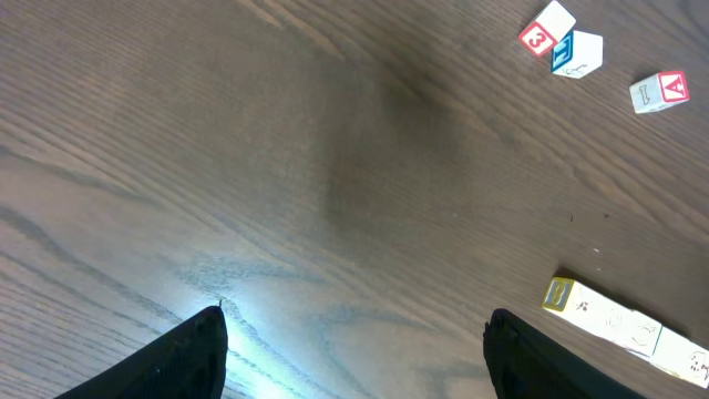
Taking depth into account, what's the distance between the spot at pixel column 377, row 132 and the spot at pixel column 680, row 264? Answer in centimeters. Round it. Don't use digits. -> Thirty-three centimetres
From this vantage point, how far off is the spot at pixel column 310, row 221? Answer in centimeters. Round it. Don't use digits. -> Thirty centimetres
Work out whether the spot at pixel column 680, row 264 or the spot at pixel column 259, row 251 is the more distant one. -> The spot at pixel column 680, row 264
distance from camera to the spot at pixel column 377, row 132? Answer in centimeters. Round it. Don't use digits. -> Thirty-two centimetres
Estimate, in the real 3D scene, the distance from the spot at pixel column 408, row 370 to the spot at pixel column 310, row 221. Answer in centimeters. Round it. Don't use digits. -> Fifteen centimetres
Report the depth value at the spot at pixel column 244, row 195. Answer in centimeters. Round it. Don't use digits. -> Thirty centimetres
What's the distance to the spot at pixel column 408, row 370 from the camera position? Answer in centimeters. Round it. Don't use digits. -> Thirty centimetres
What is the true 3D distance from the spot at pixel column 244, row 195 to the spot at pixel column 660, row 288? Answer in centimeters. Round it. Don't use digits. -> Forty centimetres
